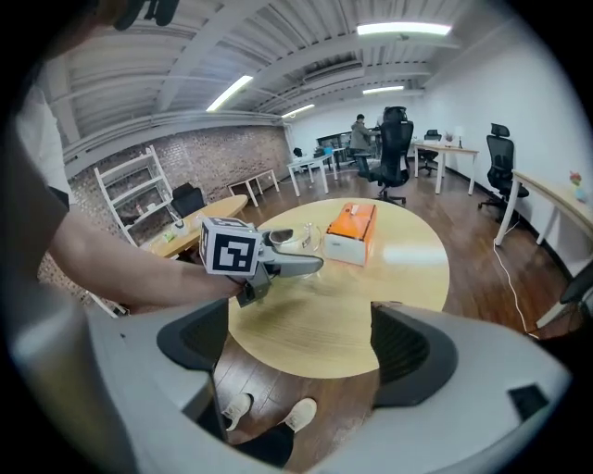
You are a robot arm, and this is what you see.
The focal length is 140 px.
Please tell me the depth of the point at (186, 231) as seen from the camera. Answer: 68.3 centimetres.
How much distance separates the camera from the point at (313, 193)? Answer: 308.3 centimetres.
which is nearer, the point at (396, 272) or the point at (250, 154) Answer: The point at (396, 272).
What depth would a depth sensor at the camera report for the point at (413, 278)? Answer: 20.3 centimetres.
